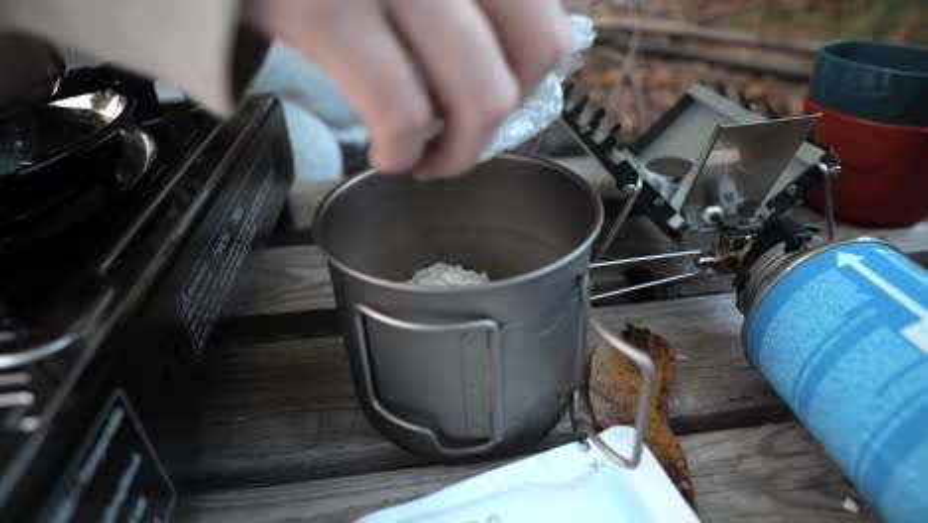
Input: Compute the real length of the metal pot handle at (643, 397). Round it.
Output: approx. 6cm
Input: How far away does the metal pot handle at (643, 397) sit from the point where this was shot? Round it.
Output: approx. 31cm
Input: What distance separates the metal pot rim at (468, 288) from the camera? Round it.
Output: approx. 31cm
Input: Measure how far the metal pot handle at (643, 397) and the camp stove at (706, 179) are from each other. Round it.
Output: approx. 15cm
